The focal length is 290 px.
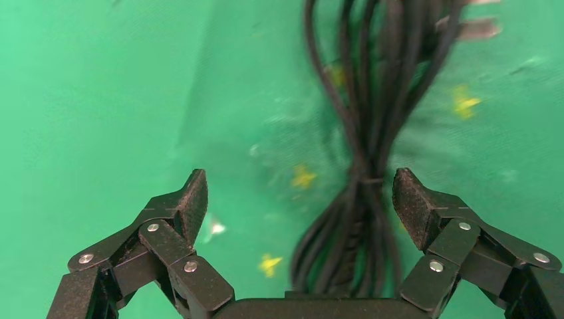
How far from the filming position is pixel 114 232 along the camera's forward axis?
0.699ft

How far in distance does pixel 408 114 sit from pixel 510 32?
0.055m

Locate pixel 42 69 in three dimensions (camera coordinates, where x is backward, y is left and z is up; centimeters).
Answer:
(-20.6, 17.3, 6.7)

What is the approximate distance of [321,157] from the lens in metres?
0.162

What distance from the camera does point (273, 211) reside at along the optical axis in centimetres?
17.5

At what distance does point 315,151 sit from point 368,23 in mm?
70

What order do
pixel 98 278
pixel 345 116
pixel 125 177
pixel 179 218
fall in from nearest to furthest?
pixel 98 278
pixel 179 218
pixel 345 116
pixel 125 177

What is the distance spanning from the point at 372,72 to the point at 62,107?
213mm

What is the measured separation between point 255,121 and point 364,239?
9.1 cm

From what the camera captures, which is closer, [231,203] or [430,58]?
[430,58]

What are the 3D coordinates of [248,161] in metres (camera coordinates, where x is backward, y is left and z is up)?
(-0.175, 0.021, 0.001)

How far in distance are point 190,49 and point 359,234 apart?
0.480 feet

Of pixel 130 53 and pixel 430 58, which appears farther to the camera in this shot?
pixel 130 53

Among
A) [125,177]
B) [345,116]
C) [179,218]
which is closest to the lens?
[179,218]

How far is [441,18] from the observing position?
130 millimetres

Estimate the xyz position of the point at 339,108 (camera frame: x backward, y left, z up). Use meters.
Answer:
(-0.150, -0.029, 0.028)

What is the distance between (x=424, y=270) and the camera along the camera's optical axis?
82 mm

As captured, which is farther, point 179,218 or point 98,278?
point 179,218

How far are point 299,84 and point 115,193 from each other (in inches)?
6.01

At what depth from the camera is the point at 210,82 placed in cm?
17.3

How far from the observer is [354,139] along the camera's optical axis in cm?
15.1

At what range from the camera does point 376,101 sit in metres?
0.146

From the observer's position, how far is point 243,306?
7.1 centimetres
